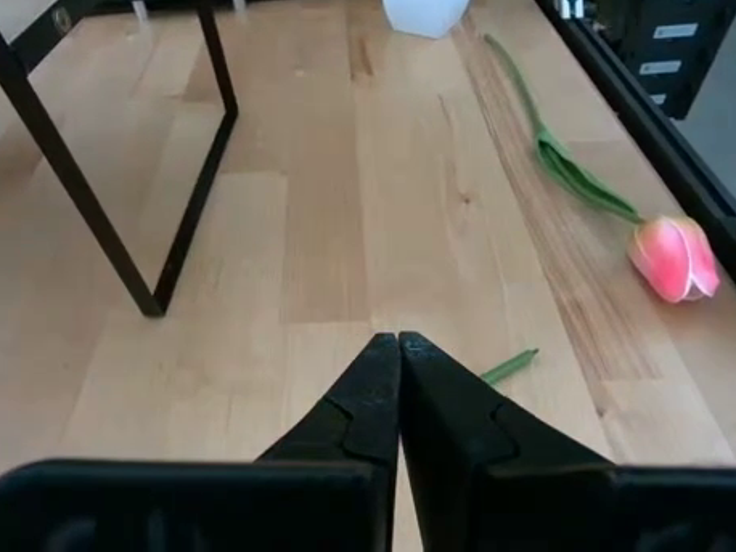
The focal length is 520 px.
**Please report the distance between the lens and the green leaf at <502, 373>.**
The depth is 238 mm.

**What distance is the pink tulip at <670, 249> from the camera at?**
246 mm or so.

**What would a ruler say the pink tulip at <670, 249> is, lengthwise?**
Around 42 mm long.

